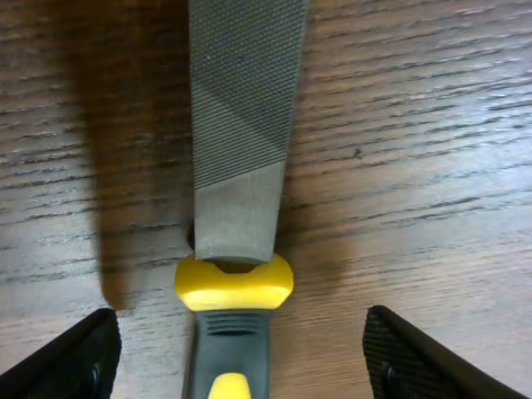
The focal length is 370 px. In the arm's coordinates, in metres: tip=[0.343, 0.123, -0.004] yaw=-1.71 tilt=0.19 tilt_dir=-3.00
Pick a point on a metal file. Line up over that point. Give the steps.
Metal file: pixel (237, 140)
Going straight down, the gripper lands at: (240, 326)
Error right in the image ≈ -0.001 m
Error up in the image ≈ 0.055 m
Image right, in the arm's axes = (cos(yaw), sin(yaw)) = (cos(-1.71), sin(-1.71)) = (-0.139, -0.990)
Image up, in the arm's axes = (-sin(yaw), cos(yaw)) = (0.990, -0.139)
Move = error right * image right + error up * image up = -0.001 * (-0.139, -0.990) + 0.055 * (0.990, -0.139) = (0.055, -0.007) m
New position = tip + move = (0.343, 0.123) + (0.055, -0.007) = (0.398, 0.116) m
Length of the move = sqrt(0.055^2 + (-0.007)^2) = 0.055 m
Lined up already (within 0.02 m)? 0.055 >= 0.02, so no
